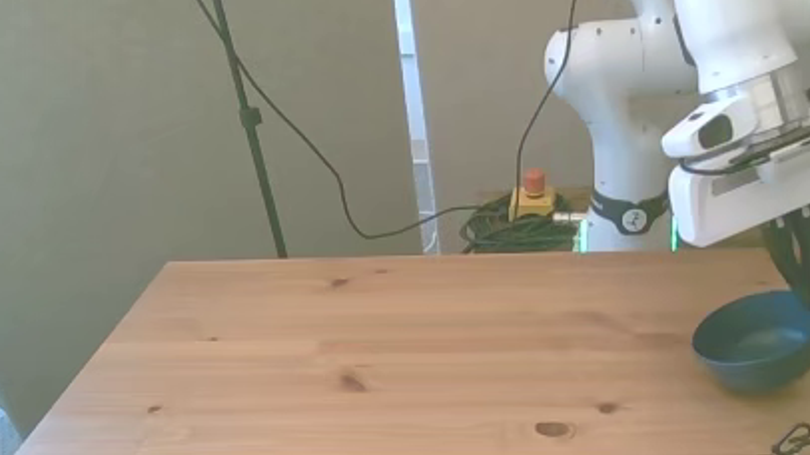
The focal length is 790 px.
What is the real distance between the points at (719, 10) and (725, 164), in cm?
12.6
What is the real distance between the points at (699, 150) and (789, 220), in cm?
11.8
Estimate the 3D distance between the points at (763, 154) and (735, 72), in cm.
7.8
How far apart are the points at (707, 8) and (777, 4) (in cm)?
5.9
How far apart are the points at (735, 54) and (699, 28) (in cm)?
3.7
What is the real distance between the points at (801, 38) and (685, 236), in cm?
21.5
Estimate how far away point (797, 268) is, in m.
0.727
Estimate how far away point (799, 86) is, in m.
0.668
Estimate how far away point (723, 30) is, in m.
0.649
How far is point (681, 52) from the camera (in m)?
0.737
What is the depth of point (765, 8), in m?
0.644
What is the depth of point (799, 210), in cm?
71.7
